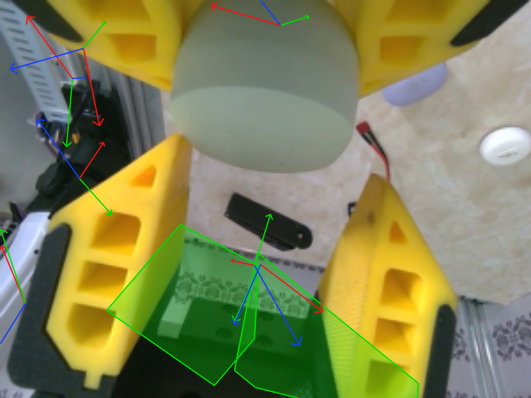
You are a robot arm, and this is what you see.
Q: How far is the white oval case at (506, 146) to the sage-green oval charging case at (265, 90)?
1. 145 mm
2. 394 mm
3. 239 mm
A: 2
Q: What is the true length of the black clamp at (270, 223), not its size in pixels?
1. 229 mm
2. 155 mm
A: 2
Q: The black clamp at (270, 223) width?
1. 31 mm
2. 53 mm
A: 2
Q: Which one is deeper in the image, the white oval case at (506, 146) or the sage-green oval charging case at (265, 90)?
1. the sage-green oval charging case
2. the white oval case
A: 2
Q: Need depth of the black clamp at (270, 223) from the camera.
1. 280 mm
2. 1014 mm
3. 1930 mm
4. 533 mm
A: 4
